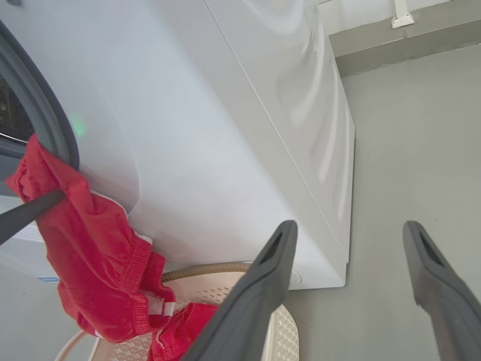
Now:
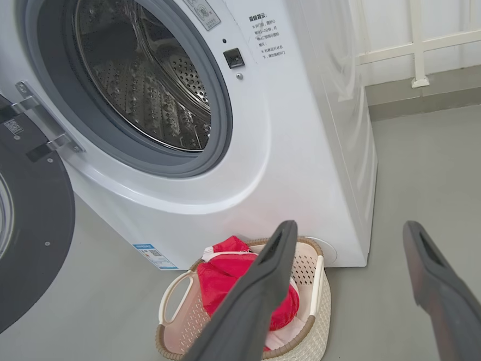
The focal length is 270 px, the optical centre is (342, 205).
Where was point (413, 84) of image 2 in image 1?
[394, 23]
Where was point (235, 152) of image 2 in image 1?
[91, 151]
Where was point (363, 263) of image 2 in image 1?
[339, 281]
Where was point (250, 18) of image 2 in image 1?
out of view
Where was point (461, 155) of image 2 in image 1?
[461, 113]
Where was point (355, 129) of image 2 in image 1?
[310, 89]
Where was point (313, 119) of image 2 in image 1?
[184, 75]
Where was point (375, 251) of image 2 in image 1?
[356, 259]
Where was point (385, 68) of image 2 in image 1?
[356, 7]
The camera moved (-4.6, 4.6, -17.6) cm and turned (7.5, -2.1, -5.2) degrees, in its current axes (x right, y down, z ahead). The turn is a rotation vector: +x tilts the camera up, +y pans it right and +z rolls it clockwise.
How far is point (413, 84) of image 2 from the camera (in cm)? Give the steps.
In image 1: (394, 23)
Lens distortion: small
Corrected for the turn = (394, 23) rotated by (-7.5, 2.1, 5.2) degrees = (414, 75)
Parallax in y = 75 − 84 = -9 px, too small to triangulate
Estimated depth ≈ 107.3 cm
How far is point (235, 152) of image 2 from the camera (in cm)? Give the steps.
In image 1: (91, 151)
Lens distortion: too large to triangulate
Estimated depth ≈ 43.0 cm
